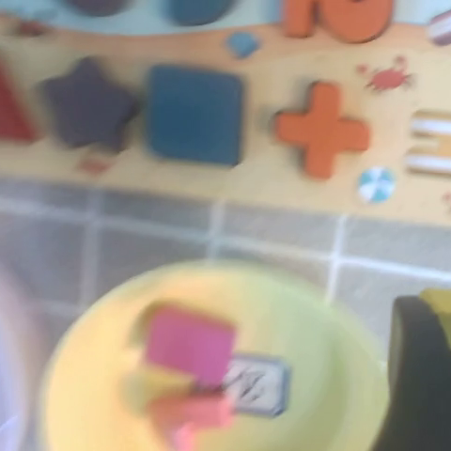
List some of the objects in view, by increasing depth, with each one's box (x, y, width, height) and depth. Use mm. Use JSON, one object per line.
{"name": "orange plus-shaped block", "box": [275, 82, 95, 97], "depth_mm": 204}
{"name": "blue square block", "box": [146, 66, 97, 99], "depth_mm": 205}
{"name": "blue square block", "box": [227, 32, 32, 27], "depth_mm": 206}
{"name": "yellow plate", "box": [39, 263, 349, 188], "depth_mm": 208}
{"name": "purple star block", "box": [40, 57, 97, 95], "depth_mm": 209}
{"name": "magenta block", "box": [146, 307, 89, 81], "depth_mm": 218}
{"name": "pink plastic toy", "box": [148, 393, 85, 58], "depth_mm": 227}
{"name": "blue square block", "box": [224, 354, 67, 63], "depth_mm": 231}

